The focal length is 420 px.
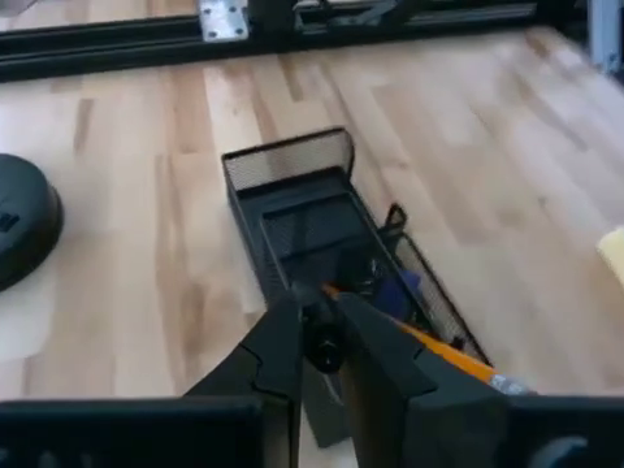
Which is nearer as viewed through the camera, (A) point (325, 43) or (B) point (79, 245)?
(B) point (79, 245)

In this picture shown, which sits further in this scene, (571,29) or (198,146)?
(571,29)

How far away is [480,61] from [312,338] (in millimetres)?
509

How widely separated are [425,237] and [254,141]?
0.596 feet

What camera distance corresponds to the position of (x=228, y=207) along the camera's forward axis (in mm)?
349

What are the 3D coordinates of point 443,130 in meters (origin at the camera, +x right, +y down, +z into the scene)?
(0.129, -0.102, 0.428)

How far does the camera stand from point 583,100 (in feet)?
1.548

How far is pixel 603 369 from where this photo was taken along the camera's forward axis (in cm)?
28.8

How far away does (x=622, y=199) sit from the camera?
385mm

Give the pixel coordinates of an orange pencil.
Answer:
(449, 351)

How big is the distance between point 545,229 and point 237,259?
0.252 metres

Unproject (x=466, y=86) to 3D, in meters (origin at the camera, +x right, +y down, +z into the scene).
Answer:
(0.168, -0.162, 0.477)

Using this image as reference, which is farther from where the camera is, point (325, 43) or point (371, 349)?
point (325, 43)

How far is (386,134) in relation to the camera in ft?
1.373

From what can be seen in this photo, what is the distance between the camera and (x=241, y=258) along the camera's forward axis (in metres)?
0.319

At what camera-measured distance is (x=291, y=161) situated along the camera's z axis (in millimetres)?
353

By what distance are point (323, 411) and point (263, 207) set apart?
0.163 m

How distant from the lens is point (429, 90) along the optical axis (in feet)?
1.535
